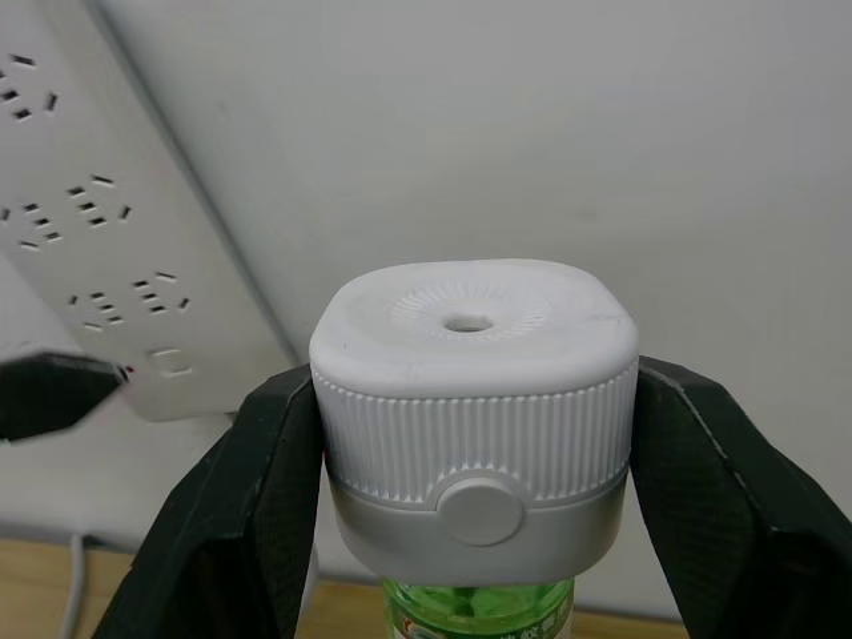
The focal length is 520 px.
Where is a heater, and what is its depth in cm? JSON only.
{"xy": [475, 420], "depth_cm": 7.4}
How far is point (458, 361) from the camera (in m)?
0.074
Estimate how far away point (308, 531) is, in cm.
8.1
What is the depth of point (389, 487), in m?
0.080
